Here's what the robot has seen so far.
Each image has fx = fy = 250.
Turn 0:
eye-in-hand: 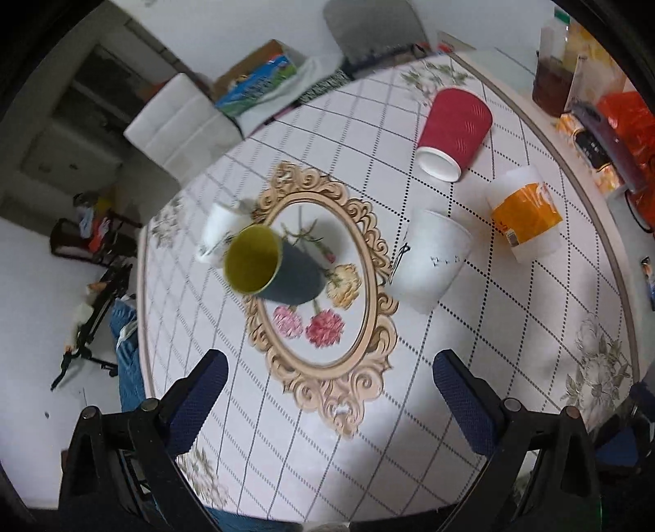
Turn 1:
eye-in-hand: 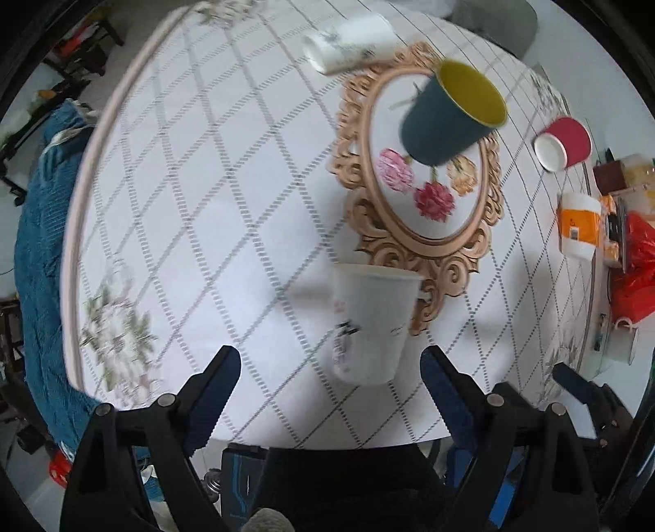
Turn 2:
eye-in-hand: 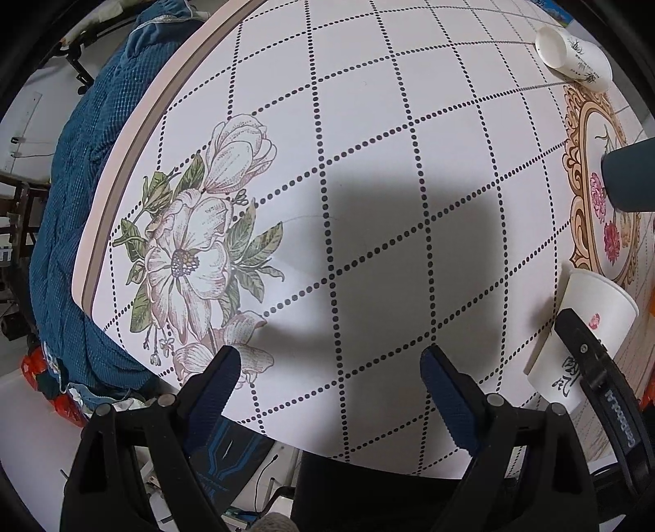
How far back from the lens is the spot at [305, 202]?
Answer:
5.5 in.
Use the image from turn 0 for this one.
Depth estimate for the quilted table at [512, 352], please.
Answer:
7.9 in.
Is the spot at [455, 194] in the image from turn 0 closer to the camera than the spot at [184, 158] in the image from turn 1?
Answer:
Nope.
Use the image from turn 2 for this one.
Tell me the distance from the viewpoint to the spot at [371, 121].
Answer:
5.2 in.
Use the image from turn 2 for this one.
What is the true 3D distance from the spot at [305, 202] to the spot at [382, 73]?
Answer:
4.3 in.
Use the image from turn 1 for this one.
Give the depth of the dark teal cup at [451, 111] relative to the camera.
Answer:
5.8 in.
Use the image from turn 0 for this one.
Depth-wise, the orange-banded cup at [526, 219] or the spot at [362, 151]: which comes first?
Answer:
The orange-banded cup at [526, 219].
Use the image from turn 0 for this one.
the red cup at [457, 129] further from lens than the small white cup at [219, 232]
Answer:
Nope.
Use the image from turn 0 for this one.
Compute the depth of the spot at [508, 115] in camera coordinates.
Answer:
9.0 in.
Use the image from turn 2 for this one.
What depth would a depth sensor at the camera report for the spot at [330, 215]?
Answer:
5.5 in.
